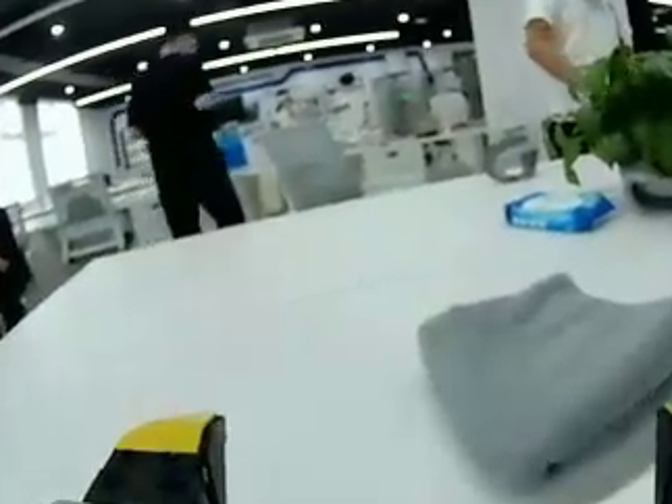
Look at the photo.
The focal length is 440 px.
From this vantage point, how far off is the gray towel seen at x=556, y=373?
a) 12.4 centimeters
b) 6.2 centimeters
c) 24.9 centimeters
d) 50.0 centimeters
c
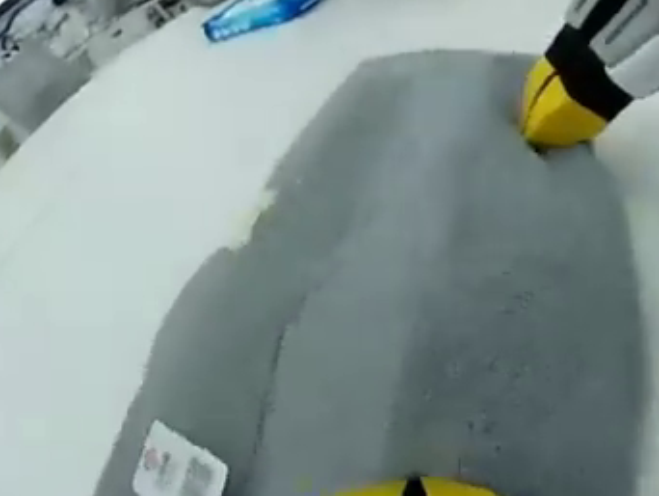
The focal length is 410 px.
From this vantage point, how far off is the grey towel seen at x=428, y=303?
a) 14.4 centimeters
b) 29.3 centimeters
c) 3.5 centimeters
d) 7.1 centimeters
a
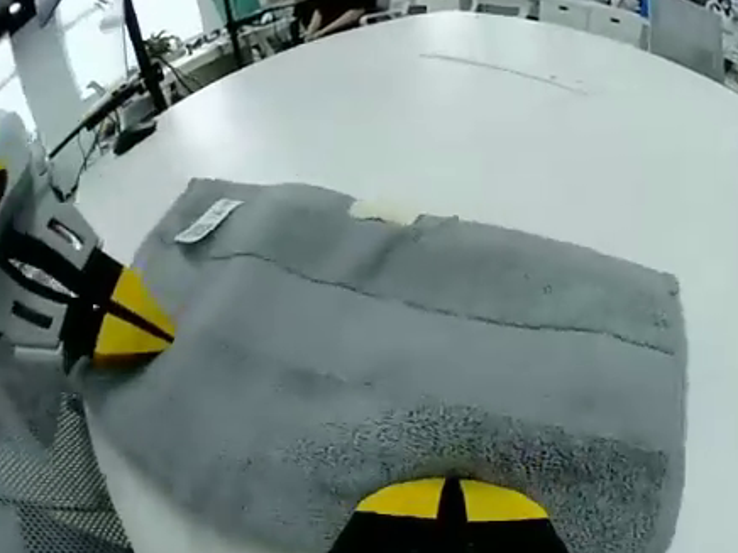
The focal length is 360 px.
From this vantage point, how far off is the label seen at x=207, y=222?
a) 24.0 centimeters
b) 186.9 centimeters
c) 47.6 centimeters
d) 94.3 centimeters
a
